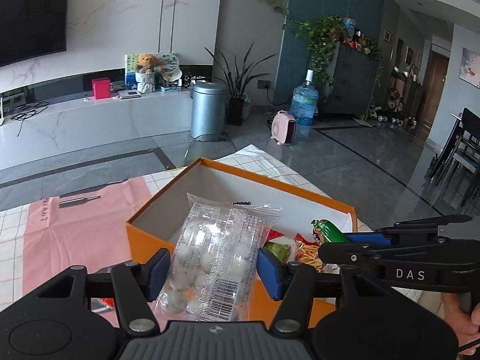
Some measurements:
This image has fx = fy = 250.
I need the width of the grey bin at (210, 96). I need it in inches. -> I'd say 9.0 inches.
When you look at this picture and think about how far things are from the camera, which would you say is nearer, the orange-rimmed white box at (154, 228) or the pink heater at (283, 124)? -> It looks like the orange-rimmed white box is nearer.
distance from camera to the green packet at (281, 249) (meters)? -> Approximately 0.368 meters.
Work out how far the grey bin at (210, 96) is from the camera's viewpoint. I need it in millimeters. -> Somewhere near 1560 millimeters.
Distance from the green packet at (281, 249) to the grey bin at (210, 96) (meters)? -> About 1.408 meters.
